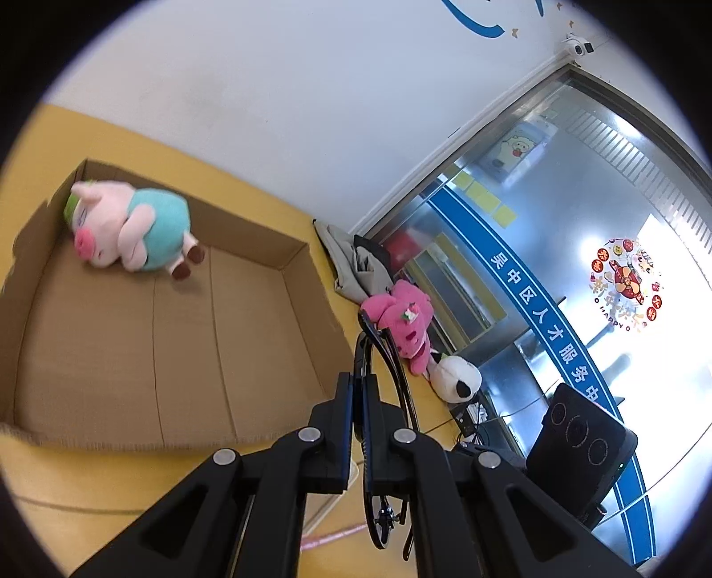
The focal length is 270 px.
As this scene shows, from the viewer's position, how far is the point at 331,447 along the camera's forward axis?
2.83 inches

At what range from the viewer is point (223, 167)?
656 mm

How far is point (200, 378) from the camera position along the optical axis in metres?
0.269

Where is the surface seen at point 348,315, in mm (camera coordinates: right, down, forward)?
(-26, 21, 660)

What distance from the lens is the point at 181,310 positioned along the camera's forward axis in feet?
0.998

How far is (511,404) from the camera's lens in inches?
28.93

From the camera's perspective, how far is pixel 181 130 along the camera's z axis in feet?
1.633

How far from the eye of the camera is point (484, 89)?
2.338 ft

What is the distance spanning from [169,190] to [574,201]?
1120 millimetres

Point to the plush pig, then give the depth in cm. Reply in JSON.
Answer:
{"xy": [134, 231], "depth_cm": 21.6}

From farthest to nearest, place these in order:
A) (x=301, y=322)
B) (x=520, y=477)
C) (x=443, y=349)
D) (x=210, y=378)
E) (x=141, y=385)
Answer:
(x=443, y=349) → (x=301, y=322) → (x=210, y=378) → (x=141, y=385) → (x=520, y=477)

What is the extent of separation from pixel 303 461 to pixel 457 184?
44.97 inches

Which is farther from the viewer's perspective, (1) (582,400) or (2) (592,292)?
(2) (592,292)

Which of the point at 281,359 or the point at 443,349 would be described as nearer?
the point at 281,359

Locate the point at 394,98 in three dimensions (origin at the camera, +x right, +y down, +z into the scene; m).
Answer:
(0.113, -0.663, 0.676)

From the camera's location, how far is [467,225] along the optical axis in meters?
0.932

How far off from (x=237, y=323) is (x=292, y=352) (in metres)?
0.102

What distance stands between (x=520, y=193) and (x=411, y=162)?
1.416 ft
